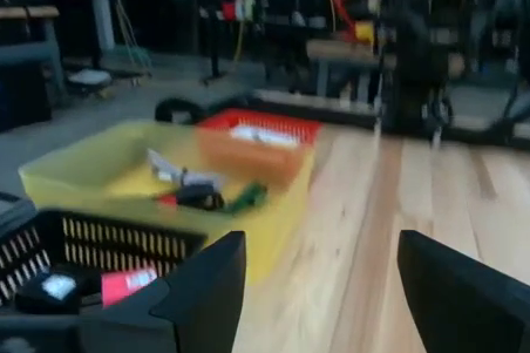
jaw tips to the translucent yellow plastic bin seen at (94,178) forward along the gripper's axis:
13in.
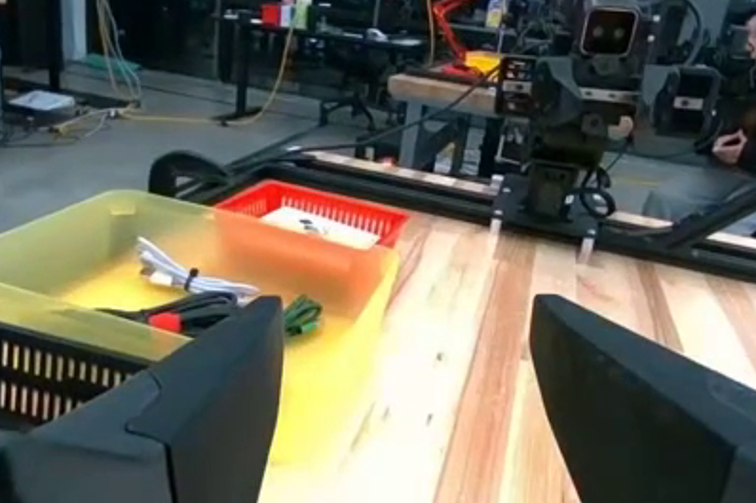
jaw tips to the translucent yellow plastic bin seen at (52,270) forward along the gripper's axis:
12in.
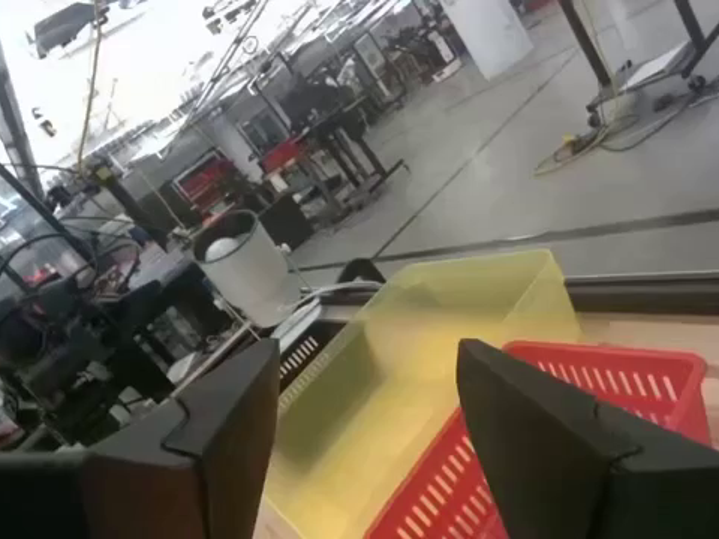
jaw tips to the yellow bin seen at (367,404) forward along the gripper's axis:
12in.
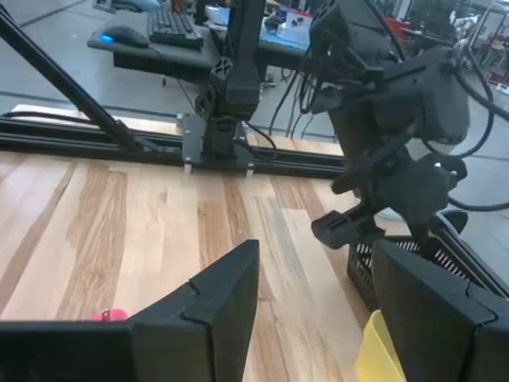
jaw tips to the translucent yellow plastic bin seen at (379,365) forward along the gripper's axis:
5in.
